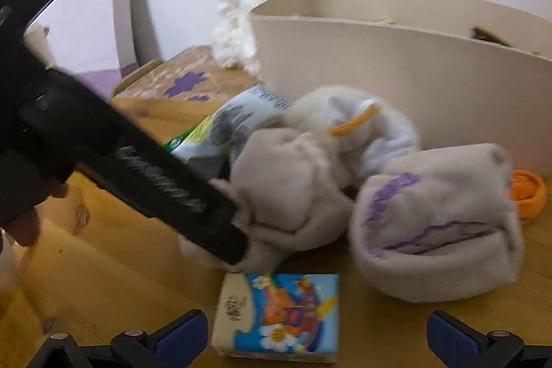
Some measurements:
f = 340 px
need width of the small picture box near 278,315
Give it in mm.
46 mm

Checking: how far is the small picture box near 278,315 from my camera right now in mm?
172 mm

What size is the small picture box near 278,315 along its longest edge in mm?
66 mm

